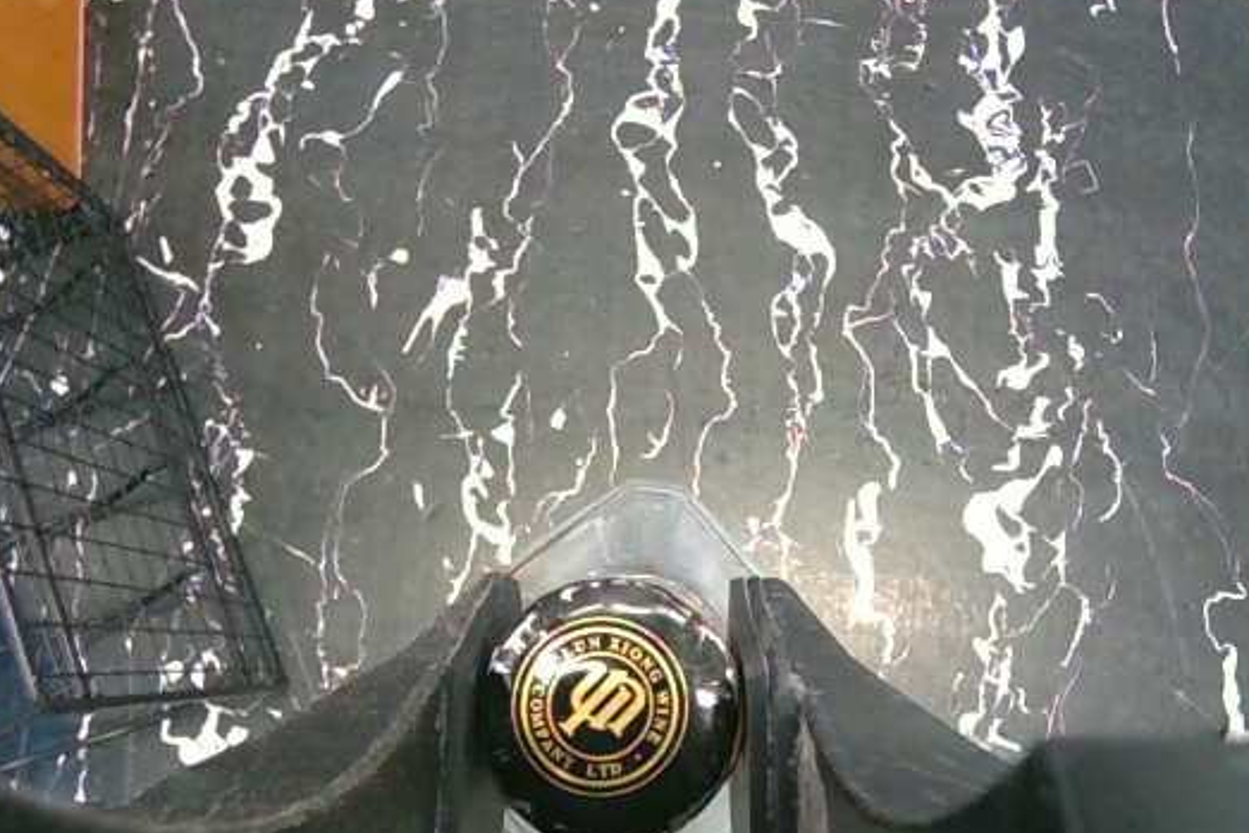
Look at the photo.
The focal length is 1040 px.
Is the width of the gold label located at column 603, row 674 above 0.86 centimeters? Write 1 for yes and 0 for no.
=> 1
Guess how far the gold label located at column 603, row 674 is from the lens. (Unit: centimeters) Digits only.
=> 11.6
